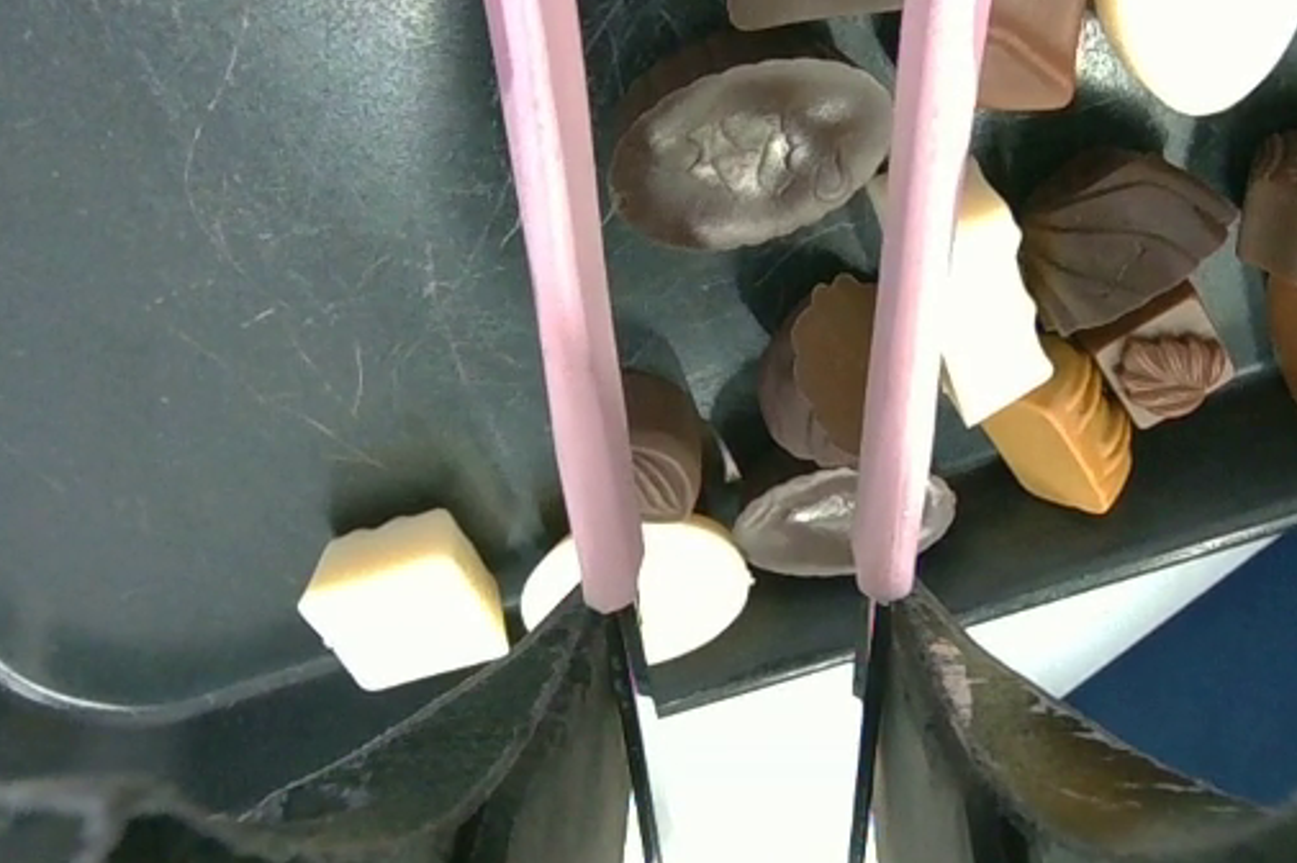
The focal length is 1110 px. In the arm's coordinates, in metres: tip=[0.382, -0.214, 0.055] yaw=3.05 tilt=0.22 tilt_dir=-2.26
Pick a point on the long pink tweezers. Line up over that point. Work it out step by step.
Long pink tweezers: at (902, 419)
Where the gripper would land: (718, 380)
Offset right in the picture: about 0.012 m
Offset up in the picture: about 0.043 m (measured in the arm's xy plane; from this camera angle, the point appears below the landing spot)
Picture right, in the arm's axes = (cos(yaw), sin(yaw)) = (cos(3.05), sin(3.05)) = (-0.996, 0.091)
Picture up, in the arm's axes = (-sin(yaw), cos(yaw)) = (-0.091, -0.996)
Move = offset right * picture right + offset up * picture up = 0.012 * (-0.996, 0.091) + 0.043 * (-0.091, -0.996) = (-0.016, -0.042) m
New position = tip + move = (0.382, -0.214) + (-0.016, -0.042) = (0.366, -0.256) m
Distance to move = sqrt((-0.016)^2 + (-0.042)^2) = 0.045 m
Already lined up (within 0.02 m)? 0.045 >= 0.02, so no
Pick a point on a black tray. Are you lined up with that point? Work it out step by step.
Black tray: at (101, 330)
Where the gripper would land: (718, 380)
Offset right in the picture: about -0.090 m
Offset up in the picture: about 0.020 m
Picture right, in the arm's axes = (cos(yaw), sin(yaw)) = (cos(3.05), sin(3.05)) = (-0.996, 0.091)
Picture up, in the arm's axes = (-sin(yaw), cos(yaw)) = (-0.091, -0.996)
Move = offset right * picture right + offset up * picture up = -0.090 * (-0.996, 0.091) + 0.020 * (-0.091, -0.996) = (0.088, -0.028) m
New position = tip + move = (0.382, -0.214) + (0.088, -0.028) = (0.470, -0.242) m
Distance to move = sqrt(0.088^2 + (-0.028)^2) = 0.092 m
Lined up (within 0.02 m)? 0.092 >= 0.02, so no
